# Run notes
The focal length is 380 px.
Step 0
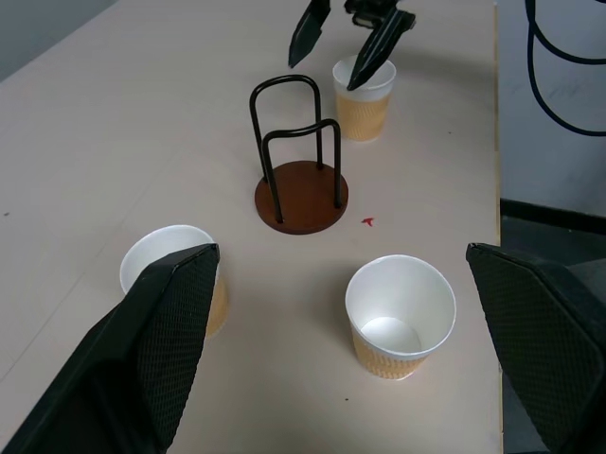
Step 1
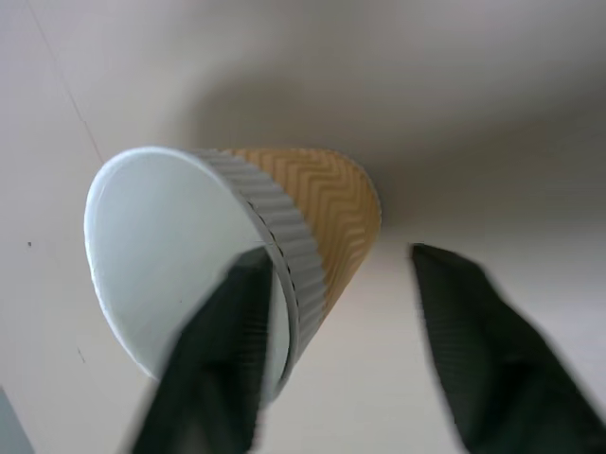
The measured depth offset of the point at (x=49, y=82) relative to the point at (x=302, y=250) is 18.9 cm.
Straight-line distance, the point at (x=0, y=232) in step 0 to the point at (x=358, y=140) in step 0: 42.9 cm.
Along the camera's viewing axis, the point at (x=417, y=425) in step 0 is 27.6 cm out.
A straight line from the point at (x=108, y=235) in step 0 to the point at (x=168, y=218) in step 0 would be 6.7 cm long.
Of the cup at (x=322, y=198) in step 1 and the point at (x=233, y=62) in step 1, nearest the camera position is the cup at (x=322, y=198) in step 1.
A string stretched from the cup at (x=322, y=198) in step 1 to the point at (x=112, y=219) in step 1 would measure 6.7 cm.
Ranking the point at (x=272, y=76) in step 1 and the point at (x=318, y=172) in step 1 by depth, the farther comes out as the point at (x=272, y=76) in step 1.
